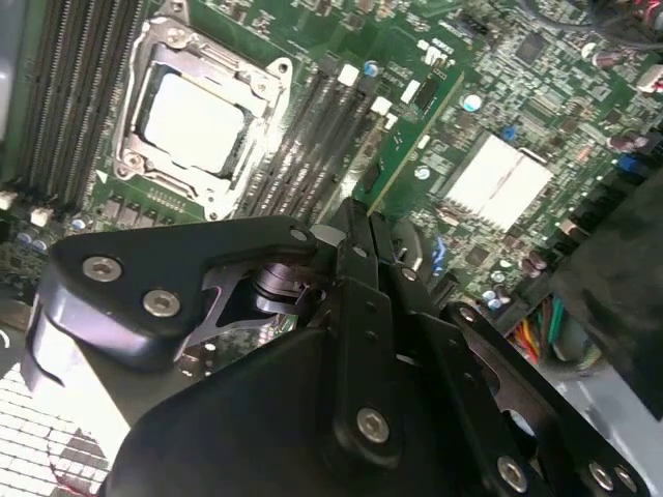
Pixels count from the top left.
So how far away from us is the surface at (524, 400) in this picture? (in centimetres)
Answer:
10.1 cm
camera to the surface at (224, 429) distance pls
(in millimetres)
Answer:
61 mm
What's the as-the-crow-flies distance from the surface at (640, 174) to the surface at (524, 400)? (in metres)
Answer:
0.180 m
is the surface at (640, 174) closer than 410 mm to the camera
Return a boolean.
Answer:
true
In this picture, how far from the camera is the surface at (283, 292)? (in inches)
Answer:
4.5 in
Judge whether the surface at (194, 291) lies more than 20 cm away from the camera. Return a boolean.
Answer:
false
